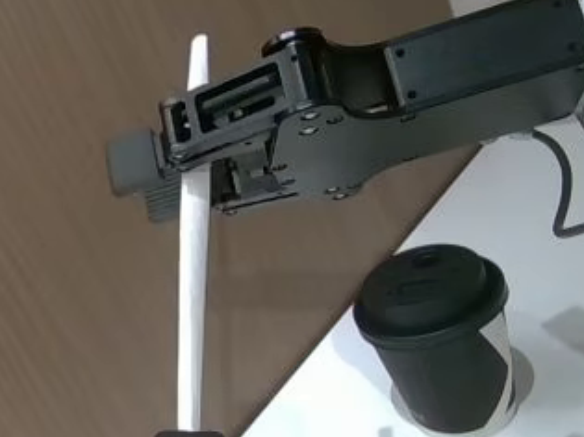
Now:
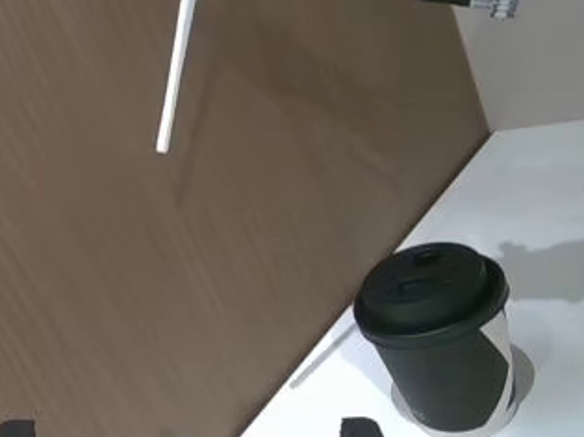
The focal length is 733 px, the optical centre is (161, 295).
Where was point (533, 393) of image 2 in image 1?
[532, 395]
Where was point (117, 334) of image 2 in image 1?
[117, 335]
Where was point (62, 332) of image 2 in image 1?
[62, 333]
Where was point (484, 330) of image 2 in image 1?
[484, 332]
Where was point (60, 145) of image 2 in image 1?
[60, 146]
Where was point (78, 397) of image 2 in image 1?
[78, 398]
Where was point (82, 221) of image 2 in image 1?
[82, 222]
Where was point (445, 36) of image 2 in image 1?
hidden
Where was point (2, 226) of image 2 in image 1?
[3, 228]
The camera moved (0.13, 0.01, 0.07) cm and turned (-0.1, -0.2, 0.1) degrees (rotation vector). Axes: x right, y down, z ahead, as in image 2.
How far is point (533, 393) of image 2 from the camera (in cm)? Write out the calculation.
Same point in image 1: (532, 395)
Lens distortion: small
Corrected for the turn = (532, 395) rotated by (0.1, 0.2, -0.1) degrees = (535, 393)
Shift in x = 535 − 533 = 2 px, too small to triangulate
Estimated depth ≈ 46.3 cm
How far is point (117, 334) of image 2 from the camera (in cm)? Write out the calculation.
Same point in image 1: (117, 335)
Lens distortion: small
Corrected for the turn = (117, 335) rotated by (0.1, 0.2, -0.1) degrees = (120, 334)
Shift in x = 120 − 117 = 3 px, too small to triangulate
Estimated depth ≈ 48.7 cm
